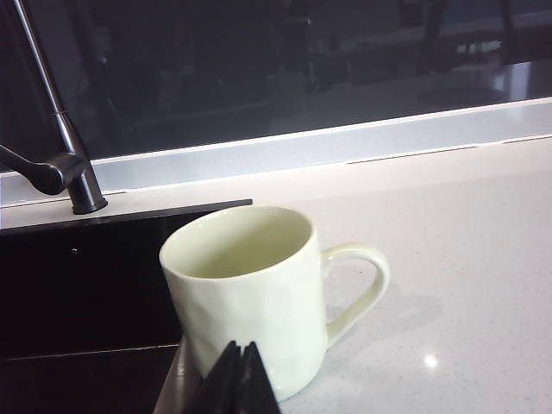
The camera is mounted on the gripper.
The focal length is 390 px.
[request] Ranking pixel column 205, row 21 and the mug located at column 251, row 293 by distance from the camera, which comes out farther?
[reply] The more distant is pixel column 205, row 21.
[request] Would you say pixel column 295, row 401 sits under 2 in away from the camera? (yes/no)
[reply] No
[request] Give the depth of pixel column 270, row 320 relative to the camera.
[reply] Depth: 197 mm.
